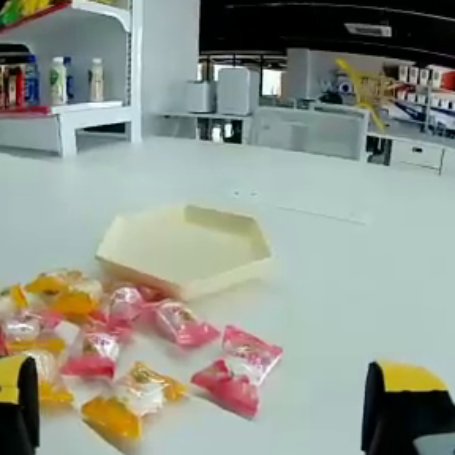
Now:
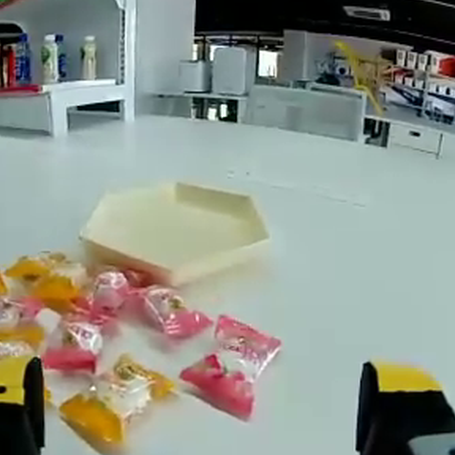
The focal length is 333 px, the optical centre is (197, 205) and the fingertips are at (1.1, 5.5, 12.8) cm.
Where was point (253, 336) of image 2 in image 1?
[257, 344]
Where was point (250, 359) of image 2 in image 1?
[254, 364]
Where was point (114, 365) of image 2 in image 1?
[130, 370]
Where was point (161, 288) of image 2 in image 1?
[173, 302]
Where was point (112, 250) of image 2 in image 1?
[127, 267]
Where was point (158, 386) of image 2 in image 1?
[171, 389]
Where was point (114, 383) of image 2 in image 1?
[131, 386]
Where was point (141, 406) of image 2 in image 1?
[156, 406]
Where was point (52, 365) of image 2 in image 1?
[74, 372]
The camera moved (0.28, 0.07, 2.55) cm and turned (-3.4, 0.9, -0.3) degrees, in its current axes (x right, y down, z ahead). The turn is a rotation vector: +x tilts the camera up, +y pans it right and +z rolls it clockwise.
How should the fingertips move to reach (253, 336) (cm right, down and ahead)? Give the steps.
In image 1: (257, 344)
Lens distortion: too large to triangulate
Depth by eye ≈ 23.2 cm
Right of the camera ≈ 4.1 cm
Down from the camera ≈ 9.8 cm
From the fingertips = (right, down, depth) - fingertips = (4.1, 9.8, 23.2) - (1.1, 5.5, 12.8) = (3.0, 4.3, 10.4) cm
Is that point where the fingertips would close? no
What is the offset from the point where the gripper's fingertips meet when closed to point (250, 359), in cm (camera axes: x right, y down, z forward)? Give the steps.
In image 1: (254, 364)
Lens distortion: too large to triangulate
Depth by eye ≈ 20.7 cm
Right of the camera ≈ 3.6 cm
Down from the camera ≈ 10.5 cm
From the fingertips = (right, down, depth) - fingertips = (3.6, 10.5, 20.7) - (1.1, 5.5, 12.8) = (2.5, 5.0, 7.9) cm
Is that point where the fingertips would close? no
